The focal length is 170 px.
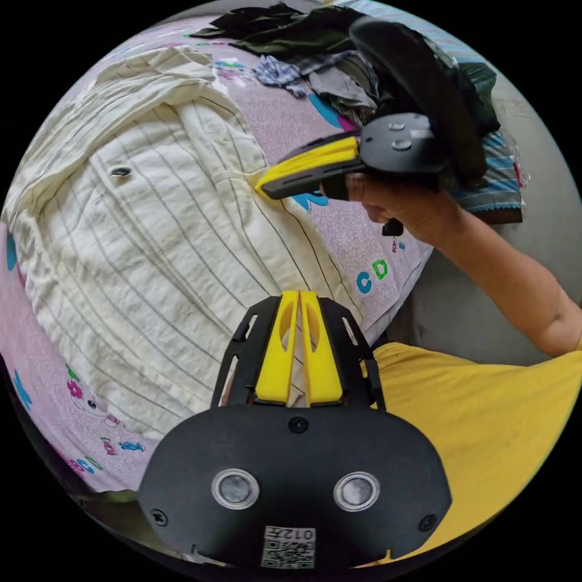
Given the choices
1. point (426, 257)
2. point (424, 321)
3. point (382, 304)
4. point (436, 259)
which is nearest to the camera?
point (382, 304)

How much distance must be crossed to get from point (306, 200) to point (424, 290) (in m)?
2.225

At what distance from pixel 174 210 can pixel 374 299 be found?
0.338 meters

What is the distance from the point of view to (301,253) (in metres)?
0.200

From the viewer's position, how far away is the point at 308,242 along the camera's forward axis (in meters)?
0.203

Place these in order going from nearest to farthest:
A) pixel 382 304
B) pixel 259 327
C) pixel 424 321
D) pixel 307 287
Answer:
pixel 259 327 < pixel 307 287 < pixel 382 304 < pixel 424 321

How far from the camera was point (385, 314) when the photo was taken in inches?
13.47

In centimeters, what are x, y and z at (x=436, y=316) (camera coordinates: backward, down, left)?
(-168.6, 25.6, -180.2)

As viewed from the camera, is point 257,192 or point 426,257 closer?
point 257,192

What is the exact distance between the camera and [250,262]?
0.181 m

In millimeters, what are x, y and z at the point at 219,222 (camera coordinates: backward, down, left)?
(-161, -78, 79)

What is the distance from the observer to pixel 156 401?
0.407ft

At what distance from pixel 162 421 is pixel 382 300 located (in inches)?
15.86

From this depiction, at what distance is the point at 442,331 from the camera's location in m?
1.645

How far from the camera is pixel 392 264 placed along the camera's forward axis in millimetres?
346

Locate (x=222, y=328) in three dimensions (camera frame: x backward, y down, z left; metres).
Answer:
(-0.163, 0.032, 0.073)

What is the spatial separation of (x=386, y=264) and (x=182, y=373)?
385 millimetres

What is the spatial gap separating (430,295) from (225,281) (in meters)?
2.331

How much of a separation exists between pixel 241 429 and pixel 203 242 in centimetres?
16.6

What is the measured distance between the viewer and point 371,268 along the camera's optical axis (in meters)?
0.303

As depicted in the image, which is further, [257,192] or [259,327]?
[257,192]

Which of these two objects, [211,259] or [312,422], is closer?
[312,422]

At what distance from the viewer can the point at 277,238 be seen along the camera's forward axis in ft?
0.610
